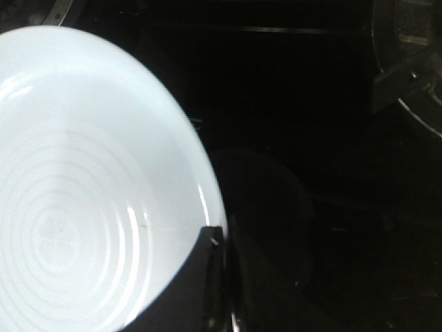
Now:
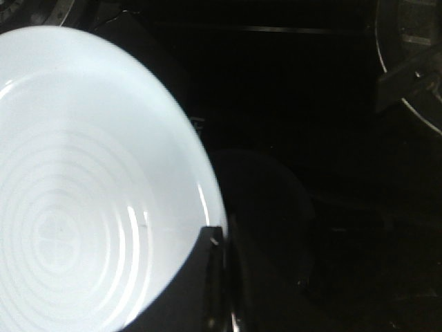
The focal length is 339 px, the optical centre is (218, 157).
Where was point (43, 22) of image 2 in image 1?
[41, 23]
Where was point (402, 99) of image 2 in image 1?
[399, 99]
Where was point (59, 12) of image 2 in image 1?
[57, 13]
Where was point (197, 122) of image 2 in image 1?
[195, 122]
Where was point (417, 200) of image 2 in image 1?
[413, 200]
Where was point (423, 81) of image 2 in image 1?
[419, 82]
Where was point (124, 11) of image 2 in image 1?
[121, 12]
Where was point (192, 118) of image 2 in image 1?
[191, 119]
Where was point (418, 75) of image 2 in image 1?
[414, 76]
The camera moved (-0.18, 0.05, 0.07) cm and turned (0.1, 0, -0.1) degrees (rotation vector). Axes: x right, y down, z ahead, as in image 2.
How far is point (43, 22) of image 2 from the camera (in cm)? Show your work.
Match in image 1: (41, 23)
Lens distortion: small
Without the rotation = (41, 23) rotated by (-0.1, 0, 0.1) degrees = (41, 23)
Parallax in x = 41 - 43 = -2 px, too small to triangulate
Depth: about 33.1 cm
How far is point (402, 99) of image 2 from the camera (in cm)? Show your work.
Match in image 1: (399, 99)
Lens distortion: small
Without the rotation = (399, 99) rotated by (-0.1, 0, 0.1) degrees = (399, 100)
Parallax in x = 399 - 402 = -3 px, too small to triangulate
Depth: about 20.3 cm
